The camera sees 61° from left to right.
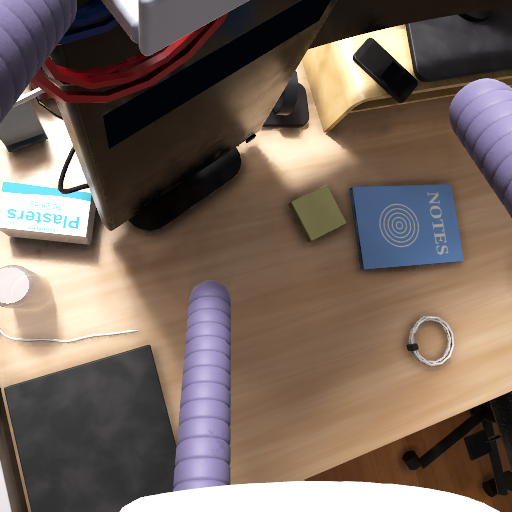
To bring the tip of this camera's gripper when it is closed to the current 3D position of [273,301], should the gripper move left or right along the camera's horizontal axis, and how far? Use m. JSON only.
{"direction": "right", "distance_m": 0.031}

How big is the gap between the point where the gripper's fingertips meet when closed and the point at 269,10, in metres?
0.262

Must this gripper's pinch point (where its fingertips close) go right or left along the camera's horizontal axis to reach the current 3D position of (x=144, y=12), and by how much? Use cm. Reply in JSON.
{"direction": "left", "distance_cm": 2.4}

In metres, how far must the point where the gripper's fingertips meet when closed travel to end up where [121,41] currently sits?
0.162

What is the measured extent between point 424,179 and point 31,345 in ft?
2.415

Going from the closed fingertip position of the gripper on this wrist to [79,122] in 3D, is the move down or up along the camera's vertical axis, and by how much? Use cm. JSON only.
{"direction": "up", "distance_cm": 5.9}

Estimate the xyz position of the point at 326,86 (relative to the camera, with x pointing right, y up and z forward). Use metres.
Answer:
(0.123, 0.296, 0.757)

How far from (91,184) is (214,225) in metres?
0.300

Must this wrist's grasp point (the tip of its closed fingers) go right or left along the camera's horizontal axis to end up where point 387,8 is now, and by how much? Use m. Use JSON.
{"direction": "right", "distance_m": 0.167}

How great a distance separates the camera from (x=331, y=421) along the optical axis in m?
0.716

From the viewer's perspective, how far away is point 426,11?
1.952ft

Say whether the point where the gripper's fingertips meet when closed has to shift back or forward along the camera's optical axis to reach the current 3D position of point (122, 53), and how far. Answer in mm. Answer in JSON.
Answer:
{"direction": "forward", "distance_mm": 122}

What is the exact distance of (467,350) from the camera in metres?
0.802

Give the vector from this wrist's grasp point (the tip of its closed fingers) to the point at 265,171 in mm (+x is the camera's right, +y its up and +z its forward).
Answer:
(18, 115, 620)

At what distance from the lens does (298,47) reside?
472mm

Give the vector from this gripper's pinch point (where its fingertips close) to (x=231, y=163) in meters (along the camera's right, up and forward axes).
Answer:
(-0.039, 0.123, 0.594)

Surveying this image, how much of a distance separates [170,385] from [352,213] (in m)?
0.429

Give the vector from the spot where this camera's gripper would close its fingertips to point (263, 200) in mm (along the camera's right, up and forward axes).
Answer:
(15, 63, 611)

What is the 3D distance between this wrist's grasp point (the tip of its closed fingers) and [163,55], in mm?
74

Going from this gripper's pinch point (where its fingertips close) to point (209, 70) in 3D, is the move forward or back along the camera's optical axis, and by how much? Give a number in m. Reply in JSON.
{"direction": "forward", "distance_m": 0.227}
